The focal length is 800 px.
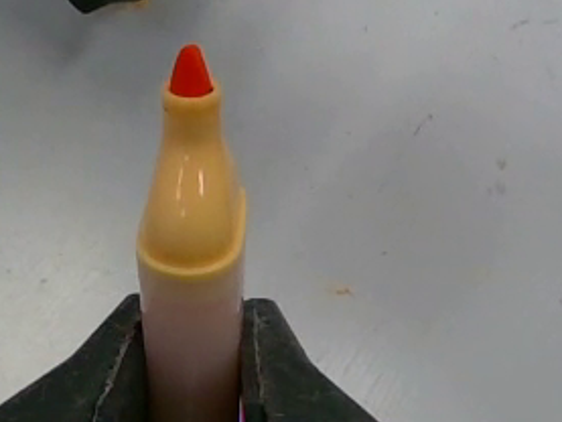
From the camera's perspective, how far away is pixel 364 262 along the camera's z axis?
0.401 metres

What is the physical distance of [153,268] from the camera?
0.332 ft

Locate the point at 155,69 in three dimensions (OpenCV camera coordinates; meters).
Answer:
(-0.064, -0.072, 0.404)

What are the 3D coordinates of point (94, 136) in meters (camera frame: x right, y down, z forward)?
(-0.090, -0.035, 0.379)

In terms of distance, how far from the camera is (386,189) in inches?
16.62

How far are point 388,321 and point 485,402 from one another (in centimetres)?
6.2

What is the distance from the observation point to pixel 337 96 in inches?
17.10

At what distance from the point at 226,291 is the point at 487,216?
1.153ft

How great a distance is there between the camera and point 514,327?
415mm

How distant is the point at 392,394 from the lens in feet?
1.246

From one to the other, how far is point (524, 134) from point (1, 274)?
299 millimetres

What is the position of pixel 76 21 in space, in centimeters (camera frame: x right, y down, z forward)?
(-10.4, -9.6, 39.9)

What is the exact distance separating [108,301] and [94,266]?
17 millimetres

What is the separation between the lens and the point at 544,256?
0.439 metres

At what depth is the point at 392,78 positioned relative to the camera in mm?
451

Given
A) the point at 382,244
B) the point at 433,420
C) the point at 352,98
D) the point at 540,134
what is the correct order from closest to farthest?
the point at 433,420
the point at 382,244
the point at 352,98
the point at 540,134

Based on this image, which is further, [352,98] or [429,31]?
[429,31]

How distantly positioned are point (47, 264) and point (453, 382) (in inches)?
7.94

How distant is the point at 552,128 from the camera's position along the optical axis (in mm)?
476

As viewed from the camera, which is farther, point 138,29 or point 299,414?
point 138,29

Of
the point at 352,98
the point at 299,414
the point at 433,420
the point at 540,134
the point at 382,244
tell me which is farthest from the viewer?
the point at 540,134

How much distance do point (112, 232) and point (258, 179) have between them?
79 mm
